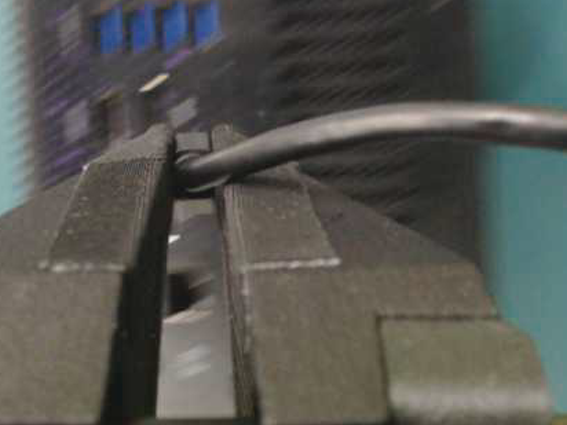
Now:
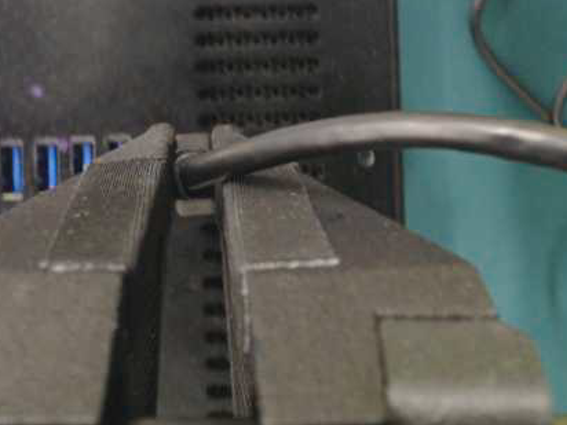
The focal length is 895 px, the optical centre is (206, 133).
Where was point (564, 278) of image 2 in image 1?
out of view
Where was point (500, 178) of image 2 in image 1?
out of view
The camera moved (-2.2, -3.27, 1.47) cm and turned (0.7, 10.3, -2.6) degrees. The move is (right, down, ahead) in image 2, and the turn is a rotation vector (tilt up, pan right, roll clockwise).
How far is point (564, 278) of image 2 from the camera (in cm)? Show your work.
Match in image 1: out of view, so can't triangulate
Depth by eye ≈ 39.9 cm
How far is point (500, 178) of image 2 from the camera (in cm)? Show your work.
Match in image 1: out of view, so can't triangulate
Depth by eye ≈ 39.6 cm
